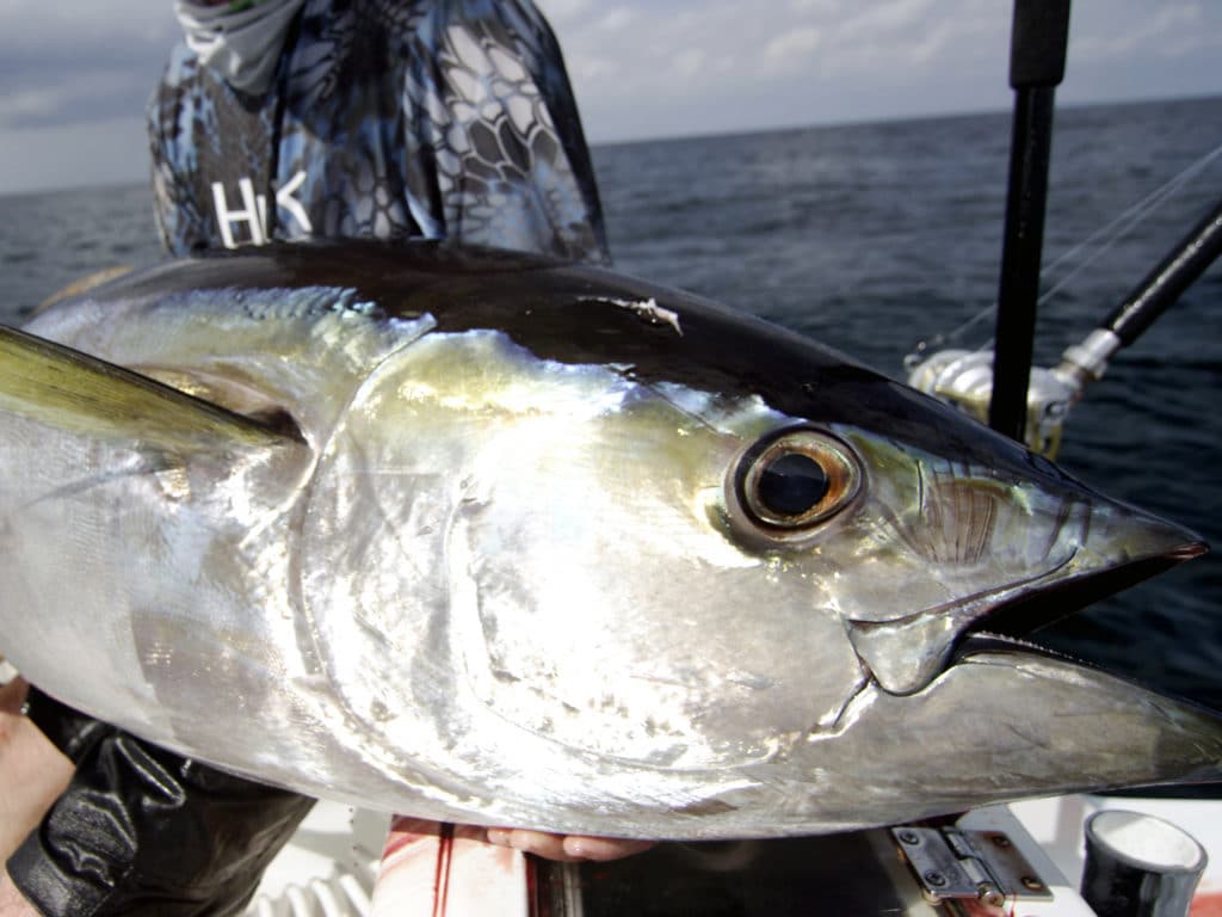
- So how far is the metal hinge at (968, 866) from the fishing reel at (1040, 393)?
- Measured point to point, the metal hinge at (968, 866) and the fishing reel at (1040, 393) are 0.601 metres apart.
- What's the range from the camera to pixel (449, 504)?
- From the viewpoint of this photo, pixel (449, 504) is 0.347 metres away.
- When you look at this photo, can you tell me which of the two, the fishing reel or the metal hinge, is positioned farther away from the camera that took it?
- Of the pair the fishing reel and the metal hinge, the one farther out is the fishing reel.
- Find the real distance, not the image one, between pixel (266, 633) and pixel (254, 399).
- The estimated distance from pixel (254, 399) to pixel (266, 633) is 0.070 metres.
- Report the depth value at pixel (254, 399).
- Measured from the camera, pixel (254, 399) is 0.380 metres away.
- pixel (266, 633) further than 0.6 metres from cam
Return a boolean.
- false
